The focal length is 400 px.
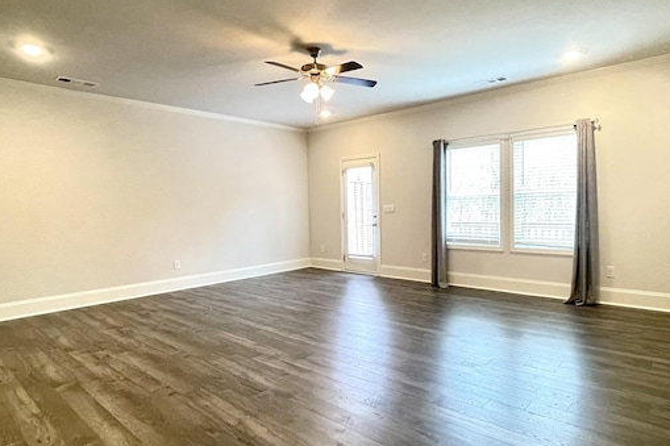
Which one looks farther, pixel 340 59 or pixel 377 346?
pixel 340 59

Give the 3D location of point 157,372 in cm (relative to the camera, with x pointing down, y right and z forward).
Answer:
(122, -144, 327)

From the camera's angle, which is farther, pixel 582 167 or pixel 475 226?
pixel 475 226

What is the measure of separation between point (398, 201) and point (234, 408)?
510 centimetres

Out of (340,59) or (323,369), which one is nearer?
(323,369)

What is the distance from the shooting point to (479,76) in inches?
206

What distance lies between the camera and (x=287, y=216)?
836 cm

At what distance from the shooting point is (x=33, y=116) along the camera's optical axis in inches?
206

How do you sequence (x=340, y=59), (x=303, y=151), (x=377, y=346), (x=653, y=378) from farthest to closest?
1. (x=303, y=151)
2. (x=340, y=59)
3. (x=377, y=346)
4. (x=653, y=378)

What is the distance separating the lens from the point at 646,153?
4688mm

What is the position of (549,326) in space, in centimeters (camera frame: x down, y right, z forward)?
(109, 226, 419)

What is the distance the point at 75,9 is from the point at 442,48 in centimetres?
333

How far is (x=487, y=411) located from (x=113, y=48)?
4.58 meters

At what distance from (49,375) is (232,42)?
131 inches

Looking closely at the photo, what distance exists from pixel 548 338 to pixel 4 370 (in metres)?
4.85

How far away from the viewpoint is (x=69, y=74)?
484 cm

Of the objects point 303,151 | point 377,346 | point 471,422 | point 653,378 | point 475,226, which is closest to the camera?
point 471,422

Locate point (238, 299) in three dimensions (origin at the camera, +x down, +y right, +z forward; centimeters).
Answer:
(111, -139, 585)

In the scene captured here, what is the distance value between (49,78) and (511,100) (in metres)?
6.08

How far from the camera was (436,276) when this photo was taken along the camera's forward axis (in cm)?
642

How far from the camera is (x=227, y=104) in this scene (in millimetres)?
6409

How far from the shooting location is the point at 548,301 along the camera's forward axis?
5256mm

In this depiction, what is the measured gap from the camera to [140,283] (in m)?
6.20
